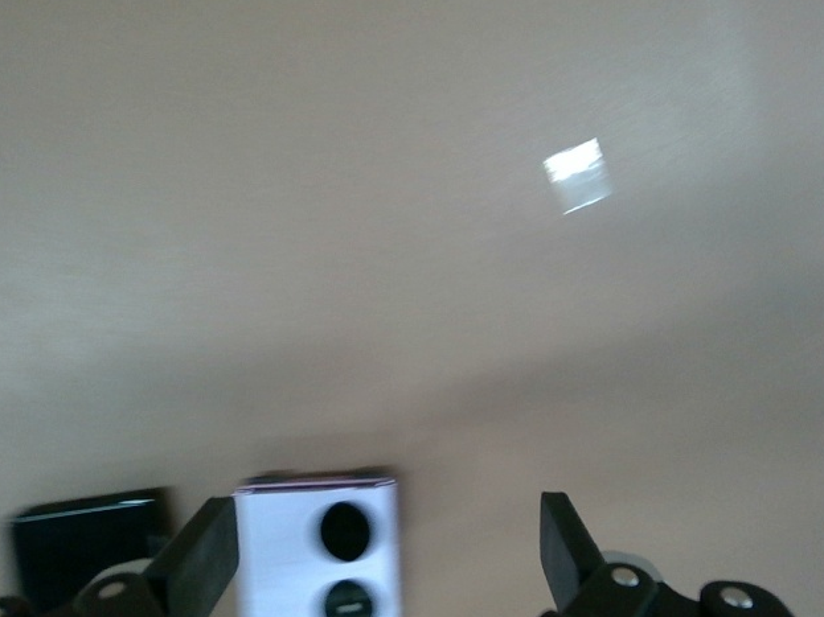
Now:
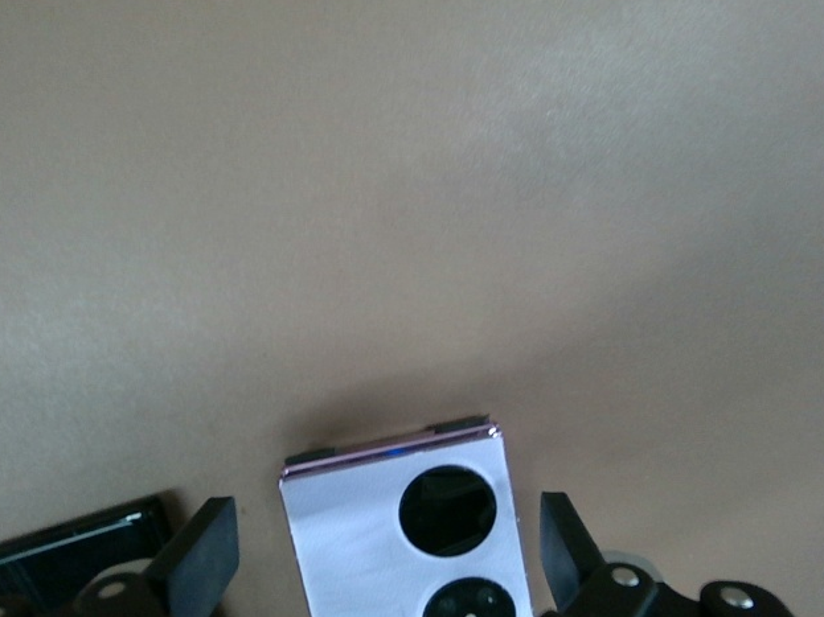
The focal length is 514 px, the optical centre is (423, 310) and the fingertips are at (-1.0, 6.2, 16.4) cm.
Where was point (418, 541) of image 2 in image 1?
[324, 549]
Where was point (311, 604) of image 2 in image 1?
[248, 579]
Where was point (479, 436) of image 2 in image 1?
[376, 485]
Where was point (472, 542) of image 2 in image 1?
[360, 555]
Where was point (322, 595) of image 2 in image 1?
[257, 574]
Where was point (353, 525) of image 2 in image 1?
[284, 532]
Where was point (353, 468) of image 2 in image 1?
[291, 493]
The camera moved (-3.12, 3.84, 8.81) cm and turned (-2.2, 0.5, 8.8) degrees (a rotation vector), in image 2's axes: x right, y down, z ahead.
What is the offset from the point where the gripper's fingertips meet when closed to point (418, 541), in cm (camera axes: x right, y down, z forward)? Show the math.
Match in image 1: (324, 549)
Lens distortion: small
With the camera's turn undone = (324, 549) rotated by (2.2, -0.5, -8.8) degrees = (357, 538)
Shift in x = 357 - 418 = -61 px
Pixels from centre = 357 - 423 = -66 px
Depth = (focal length · move right - pixels from centre · move ahead) / shift = (514 · (-3.12) - (-66) · 8.81) / (-61) = (-1603.68 - (-581.46)) / (-61) = -1022.22 / (-61) = 16.8 cm
Right of the camera = (x - centre x) · depth / focal length = (418 - 423) · 16.8 / 514 = -0.2 cm
Down from the camera = (y - centre y) · depth / focal length = (541 - 310) · 16.8 / 514 = 7.6 cm
From the fingertips = (right, down, depth) - fingertips = (-0.2, 7.6, 16.8) - (-1.0, 6.2, 16.4) = (0.8, 1.4, 0.4) cm
Would closing now pinch that exact spot? maybe
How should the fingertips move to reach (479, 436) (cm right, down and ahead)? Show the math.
Match in image 1: (376, 485)
Lens distortion: small
With the camera's turn undone = (376, 485) rotated by (2.2, -0.5, -8.8) degrees = (398, 469)
Shift in x = 398 - 479 = -81 px
Pixels from centre = 398 - 423 = -25 px
Depth = (focal length · move right - pixels from centre · move ahead) / shift = (514 · (-3.12) - (-25) · 8.81) / (-81) = (-1603.68 - (-220.25)) / (-81) = -1383.43 / (-81) = 17.1 cm
Right of the camera = (x - centre x) · depth / focal length = (479 - 423) · 17.1 / 514 = 1.9 cm
Down from the camera = (y - centre y) · depth / focal length = (436 - 310) · 17.1 / 514 = 4.2 cm
From the fingertips = (right, down, depth) - fingertips = (1.9, 4.2, 17.1) - (-1.0, 6.2, 16.4) = (2.9, -2.0, 0.7) cm
Would closing now pinch that exact spot? no
